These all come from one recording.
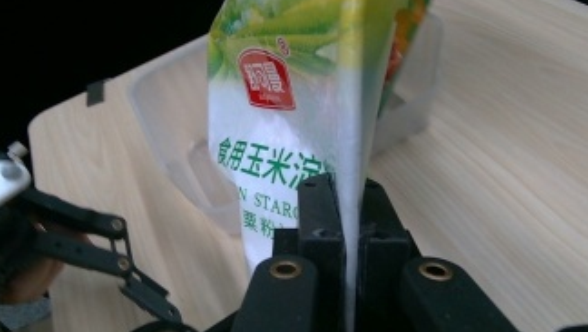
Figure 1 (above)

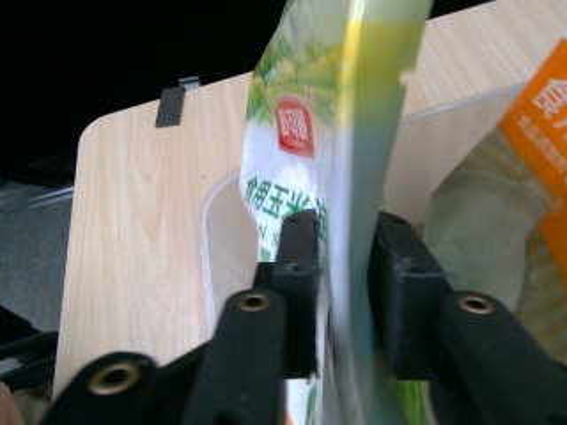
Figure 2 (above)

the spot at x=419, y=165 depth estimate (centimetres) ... 20.0
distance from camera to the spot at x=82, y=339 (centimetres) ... 25.8
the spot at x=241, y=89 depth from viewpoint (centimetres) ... 34.2
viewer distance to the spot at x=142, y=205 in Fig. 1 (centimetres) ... 36.7
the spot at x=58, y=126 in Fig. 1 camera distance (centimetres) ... 47.0
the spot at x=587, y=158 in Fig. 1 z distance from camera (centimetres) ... 30.8
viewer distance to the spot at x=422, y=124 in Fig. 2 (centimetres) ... 17.8
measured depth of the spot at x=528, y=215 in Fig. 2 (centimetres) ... 13.8
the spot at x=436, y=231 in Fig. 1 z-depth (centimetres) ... 29.4
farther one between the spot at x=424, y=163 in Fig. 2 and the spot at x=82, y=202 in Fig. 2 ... spot at x=82, y=202 in Fig. 2
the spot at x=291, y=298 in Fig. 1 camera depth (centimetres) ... 6.1
